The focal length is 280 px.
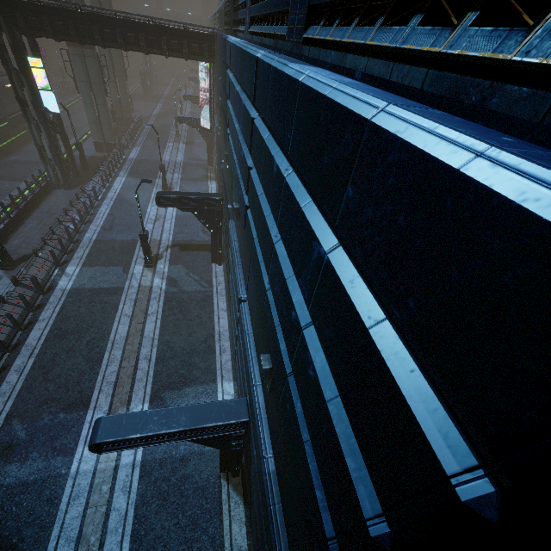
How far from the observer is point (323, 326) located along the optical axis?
2.27 m

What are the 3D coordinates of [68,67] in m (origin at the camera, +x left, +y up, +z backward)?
(50.45, 50.66, -67.12)

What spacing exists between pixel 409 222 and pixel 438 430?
0.92m

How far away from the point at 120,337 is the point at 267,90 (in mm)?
13460

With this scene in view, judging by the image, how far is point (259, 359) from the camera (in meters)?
6.53

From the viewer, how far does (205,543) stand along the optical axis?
859 centimetres

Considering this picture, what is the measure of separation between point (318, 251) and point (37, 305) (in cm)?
1760

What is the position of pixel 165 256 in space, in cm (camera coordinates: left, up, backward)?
(744, 125, -1867)

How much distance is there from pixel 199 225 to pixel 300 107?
20683 mm

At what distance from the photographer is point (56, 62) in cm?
7031

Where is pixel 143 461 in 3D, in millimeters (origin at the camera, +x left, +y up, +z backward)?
(4771, -6729, -9945)

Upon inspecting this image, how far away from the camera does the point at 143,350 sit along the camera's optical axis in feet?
43.5

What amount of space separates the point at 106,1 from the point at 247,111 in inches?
1591

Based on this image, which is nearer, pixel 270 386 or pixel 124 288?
pixel 270 386

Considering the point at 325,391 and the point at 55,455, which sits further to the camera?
the point at 55,455

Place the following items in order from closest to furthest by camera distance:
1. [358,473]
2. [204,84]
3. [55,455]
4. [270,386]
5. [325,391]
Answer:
[358,473] → [325,391] → [270,386] → [55,455] → [204,84]

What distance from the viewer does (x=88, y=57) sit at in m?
25.2

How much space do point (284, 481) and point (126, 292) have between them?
1449cm

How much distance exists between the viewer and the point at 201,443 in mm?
7223

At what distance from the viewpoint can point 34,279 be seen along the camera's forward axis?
14.1 metres

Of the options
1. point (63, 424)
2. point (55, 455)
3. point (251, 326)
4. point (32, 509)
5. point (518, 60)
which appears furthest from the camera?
point (63, 424)

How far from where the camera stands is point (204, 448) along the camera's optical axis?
10523 mm
